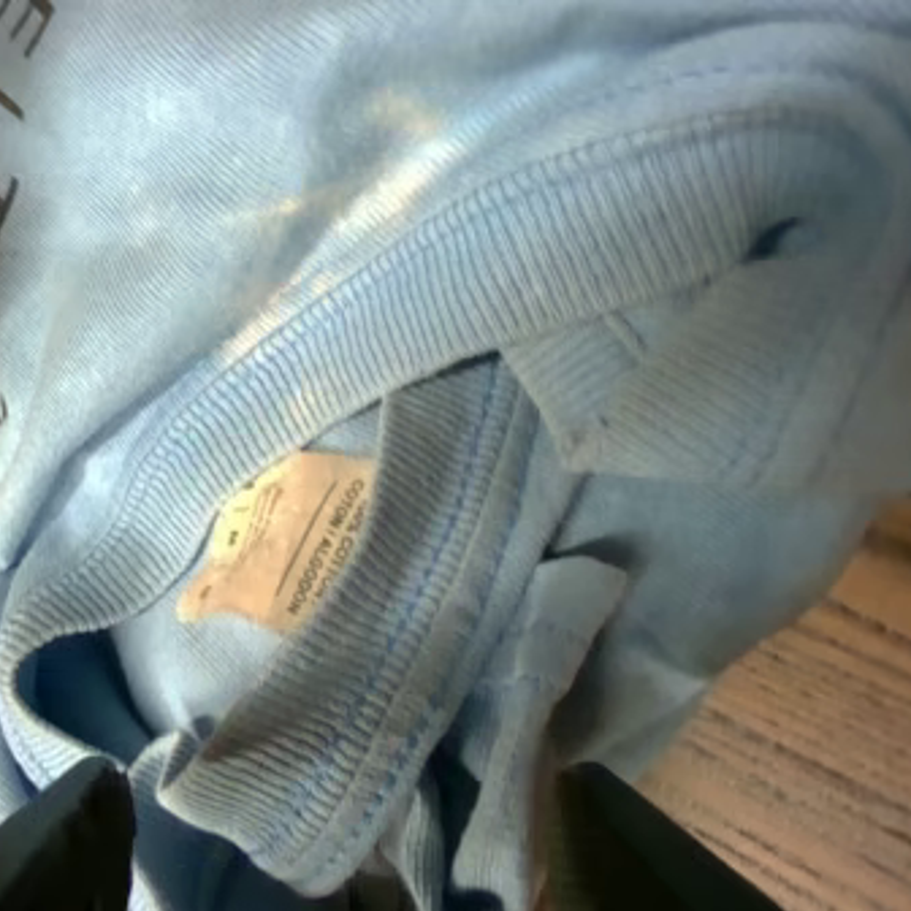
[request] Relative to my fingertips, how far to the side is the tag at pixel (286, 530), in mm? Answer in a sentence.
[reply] My estimate is 7 millimetres to the left.
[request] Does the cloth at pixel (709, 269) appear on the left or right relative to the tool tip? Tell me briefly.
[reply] Right, judging by the image.
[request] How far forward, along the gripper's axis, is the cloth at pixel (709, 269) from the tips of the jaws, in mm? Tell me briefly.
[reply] Roughly 25 millimetres ahead of the tips.
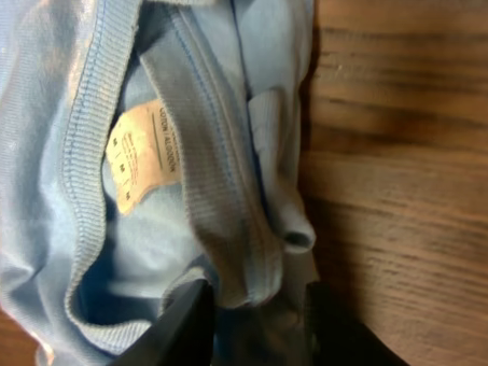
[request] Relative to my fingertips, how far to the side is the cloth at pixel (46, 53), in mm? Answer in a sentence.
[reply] My estimate is 75 millimetres to the left.
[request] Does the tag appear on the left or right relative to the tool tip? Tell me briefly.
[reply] Left, judging by the image.
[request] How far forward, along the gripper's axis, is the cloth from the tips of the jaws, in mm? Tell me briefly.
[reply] Roughly 57 millimetres ahead of the tips.
